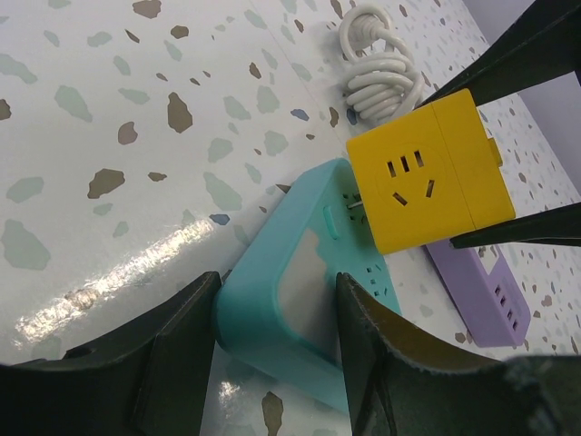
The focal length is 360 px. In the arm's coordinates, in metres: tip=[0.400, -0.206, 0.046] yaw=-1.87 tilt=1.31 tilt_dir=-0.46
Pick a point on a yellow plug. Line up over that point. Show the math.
Yellow plug: pixel (430, 182)
Where the gripper would land: (276, 279)
Offset right in the image ≈ 0.048 m
Offset up in the image ≈ 0.039 m
Image right, in the arm's axes = (cos(yaw), sin(yaw)) = (cos(-1.87), sin(-1.87)) = (-0.295, -0.956)
Image up, in the arm's axes = (-sin(yaw), cos(yaw)) = (0.956, -0.295)
Move = offset right × image right + offset up × image up = 0.048 × (-0.295, -0.956) + 0.039 × (0.956, -0.295) = (0.023, -0.057) m
Goal = tip + move = (0.400, -0.206) + (0.023, -0.057) = (0.423, -0.263) m
Length of the move = √(0.023² + (-0.057)²) = 0.061 m
Lined up before moving (within 0.02 m)? 0.061 ≥ 0.02, so no
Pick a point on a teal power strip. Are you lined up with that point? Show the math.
Teal power strip: pixel (275, 318)
Where the gripper would land: (276, 279)
Offset right in the image ≈ -0.014 m
Offset up in the image ≈ -0.021 m
Image right, in the arm's axes = (cos(yaw), sin(yaw)) = (cos(-1.87), sin(-1.87)) = (-0.295, -0.956)
Image up, in the arm's axes = (-sin(yaw), cos(yaw)) = (0.956, -0.295)
Move = offset right × image right + offset up × image up = -0.014 × (-0.295, -0.956) + (-0.021) × (0.956, -0.295) = (-0.016, 0.020) m
Goal = tip + move = (0.400, -0.206) + (-0.016, 0.020) = (0.384, -0.186) m
Length of the move = √((-0.016)² + 0.020²) = 0.026 m
Lined up (within 0.02 m)? 0.026 ≥ 0.02, so no
